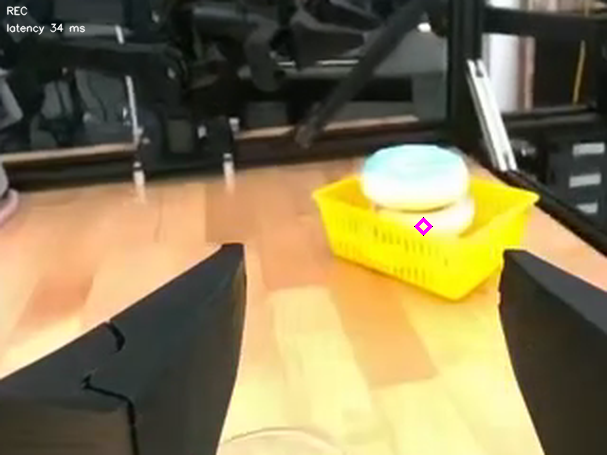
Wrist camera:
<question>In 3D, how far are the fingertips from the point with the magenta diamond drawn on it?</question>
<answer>35.7 centimetres</answer>
